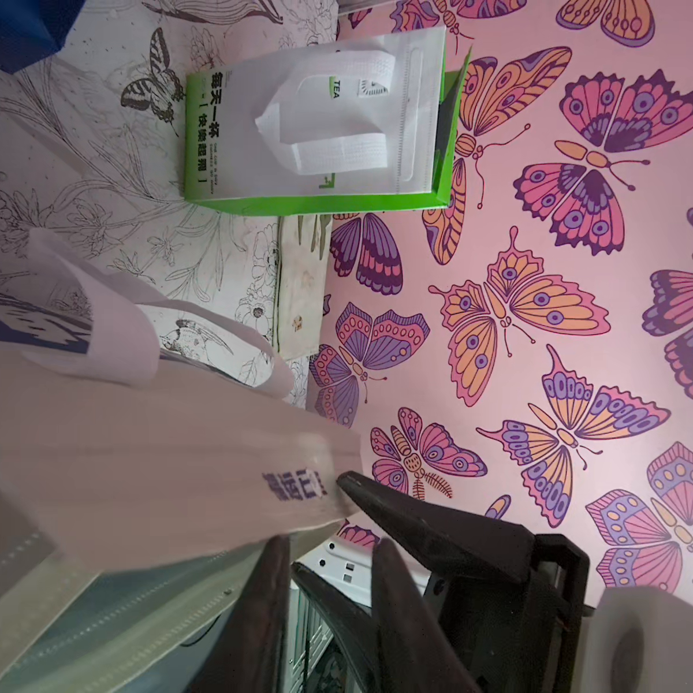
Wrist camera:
Operator: what correction lines the end effector up with the white handle at (351, 152)? horizontal and vertical
Reply in plain English.
Robot: To aim the arm at the white handle at (351, 152), jog it 1.4 centimeters to the right and 7.3 centimeters up.
Operator: how far left right up down to get on the bag at (320, 128)
Reply in plain English.
Robot: In the wrist camera view, aligning the jaws with the bag at (320, 128) takes a move of 1.2 centimeters to the left and 8.9 centimeters up.
Operator: Along the approach axis only, how far from the fingertips to the bag at (320, 128)? Reply in plain English.
Robot: The remaining forward travel before the fingers are even with the bag at (320, 128) is 31.8 centimeters.
Operator: remaining gripper advance to the white handle at (351, 152)? Reply in plain English.
Robot: Looking down the gripper's axis, the fingertips are behind the white handle at (351, 152) by 28.0 centimeters.
